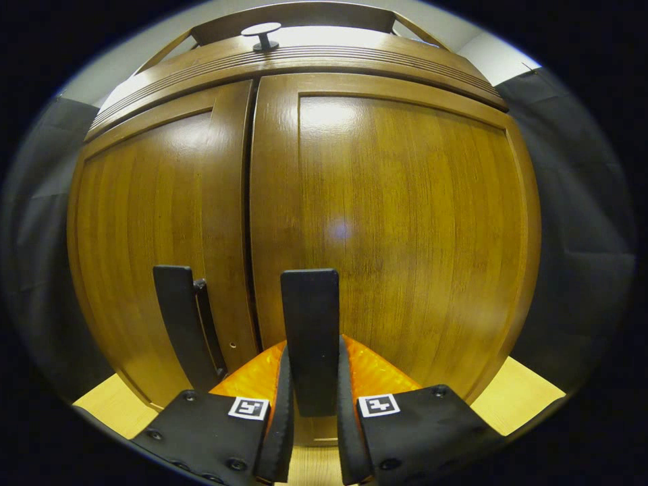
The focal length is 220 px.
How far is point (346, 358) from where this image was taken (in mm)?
102

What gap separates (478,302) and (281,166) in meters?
0.203

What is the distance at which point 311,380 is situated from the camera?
0.102m

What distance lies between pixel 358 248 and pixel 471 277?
10.3 cm

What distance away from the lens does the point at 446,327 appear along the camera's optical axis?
15.0cm

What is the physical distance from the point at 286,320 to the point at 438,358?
156mm

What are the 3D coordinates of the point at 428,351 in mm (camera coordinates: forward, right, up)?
(152, 95, -107)

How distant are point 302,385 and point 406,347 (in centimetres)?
9.6

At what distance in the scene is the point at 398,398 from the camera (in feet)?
0.195

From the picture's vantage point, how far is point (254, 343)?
0.133 meters

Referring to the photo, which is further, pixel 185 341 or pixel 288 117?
pixel 288 117

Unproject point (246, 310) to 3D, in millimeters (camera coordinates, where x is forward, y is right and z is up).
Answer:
(134, -53, -52)

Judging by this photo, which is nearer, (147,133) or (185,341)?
(185,341)

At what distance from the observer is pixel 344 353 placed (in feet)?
0.356

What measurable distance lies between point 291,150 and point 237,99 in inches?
3.02

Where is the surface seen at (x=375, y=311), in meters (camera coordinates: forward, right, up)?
(0.146, 0.038, -0.056)

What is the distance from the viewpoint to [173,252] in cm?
13.6

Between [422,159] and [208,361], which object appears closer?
[208,361]

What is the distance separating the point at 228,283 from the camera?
13.4 cm

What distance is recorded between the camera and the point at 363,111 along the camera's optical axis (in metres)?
0.135

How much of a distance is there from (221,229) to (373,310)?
125mm
